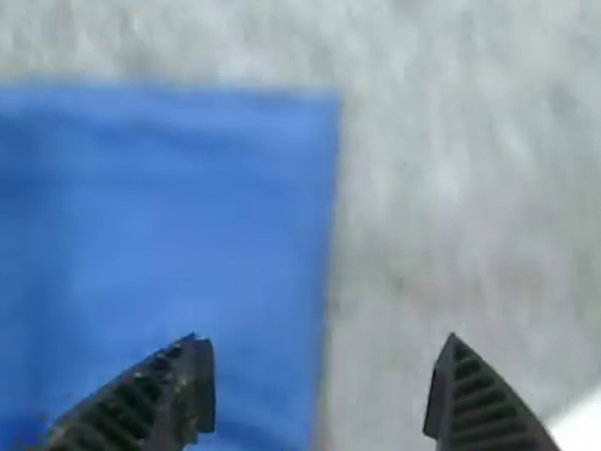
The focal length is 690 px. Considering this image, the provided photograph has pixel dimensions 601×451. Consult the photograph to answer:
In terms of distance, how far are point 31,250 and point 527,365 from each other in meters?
0.125

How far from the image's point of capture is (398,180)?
0.154 meters

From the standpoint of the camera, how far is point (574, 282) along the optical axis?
16.5 centimetres

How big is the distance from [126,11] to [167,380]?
2.90 inches

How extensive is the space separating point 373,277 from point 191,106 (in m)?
0.058

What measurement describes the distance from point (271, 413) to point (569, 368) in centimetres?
7.6

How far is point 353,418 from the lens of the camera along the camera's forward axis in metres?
0.182

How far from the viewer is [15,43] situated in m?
0.140

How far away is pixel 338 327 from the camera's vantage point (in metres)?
0.170

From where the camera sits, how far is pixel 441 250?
162 millimetres

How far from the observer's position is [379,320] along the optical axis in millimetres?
169

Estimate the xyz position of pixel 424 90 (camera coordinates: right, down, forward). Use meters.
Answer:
(0.025, -0.028, 0.146)

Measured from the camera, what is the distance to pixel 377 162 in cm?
15.2

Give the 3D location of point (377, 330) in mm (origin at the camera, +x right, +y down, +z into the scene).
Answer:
(19, 26, 171)

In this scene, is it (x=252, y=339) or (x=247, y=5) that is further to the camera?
(x=252, y=339)

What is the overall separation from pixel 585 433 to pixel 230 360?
0.287ft

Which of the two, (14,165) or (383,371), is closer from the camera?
(14,165)

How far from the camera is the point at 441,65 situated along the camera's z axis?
0.144 metres

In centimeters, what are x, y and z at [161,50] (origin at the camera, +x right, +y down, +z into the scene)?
(-2.8, -3.6, 14.1)
